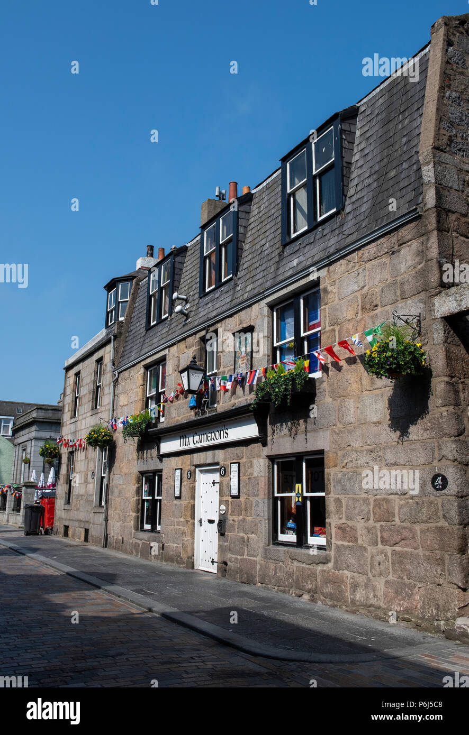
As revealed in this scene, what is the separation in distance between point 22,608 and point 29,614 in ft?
1.73

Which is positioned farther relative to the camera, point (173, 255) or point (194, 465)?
point (173, 255)

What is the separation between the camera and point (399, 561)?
830 centimetres

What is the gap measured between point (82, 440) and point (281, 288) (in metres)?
13.7

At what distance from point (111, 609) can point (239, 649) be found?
314 centimetres

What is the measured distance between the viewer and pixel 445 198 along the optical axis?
8641mm

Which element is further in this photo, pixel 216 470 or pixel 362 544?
pixel 216 470

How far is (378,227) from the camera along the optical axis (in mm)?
9406

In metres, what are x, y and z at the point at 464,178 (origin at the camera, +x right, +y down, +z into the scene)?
(3.49, -2.87, 8.98)

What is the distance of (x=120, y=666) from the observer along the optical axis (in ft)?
19.9

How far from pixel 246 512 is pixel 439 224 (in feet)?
22.2

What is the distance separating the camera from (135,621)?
8445mm

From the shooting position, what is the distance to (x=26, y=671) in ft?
19.0

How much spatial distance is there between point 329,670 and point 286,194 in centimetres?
925

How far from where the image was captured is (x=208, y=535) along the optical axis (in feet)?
45.3

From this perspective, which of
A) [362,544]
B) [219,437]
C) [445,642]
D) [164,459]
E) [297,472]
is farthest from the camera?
[164,459]

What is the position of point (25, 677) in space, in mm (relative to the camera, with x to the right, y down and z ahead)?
(-1964, 2913, 5547)

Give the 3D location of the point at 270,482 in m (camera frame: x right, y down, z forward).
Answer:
(0.70, 2.26, 11.61)

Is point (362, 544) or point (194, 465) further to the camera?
point (194, 465)

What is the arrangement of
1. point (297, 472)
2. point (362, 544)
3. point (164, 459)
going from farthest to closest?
point (164, 459), point (297, 472), point (362, 544)

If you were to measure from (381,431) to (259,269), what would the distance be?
534cm

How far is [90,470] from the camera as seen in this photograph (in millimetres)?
22000

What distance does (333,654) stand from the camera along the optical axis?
262 inches
